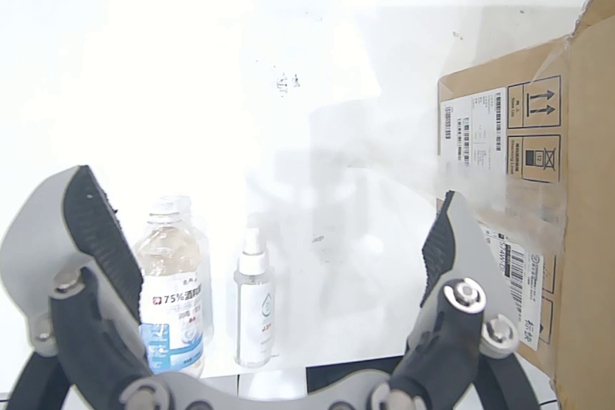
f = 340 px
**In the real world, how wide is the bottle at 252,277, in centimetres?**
3.8

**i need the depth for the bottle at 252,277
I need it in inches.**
13.2

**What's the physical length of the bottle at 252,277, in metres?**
0.140

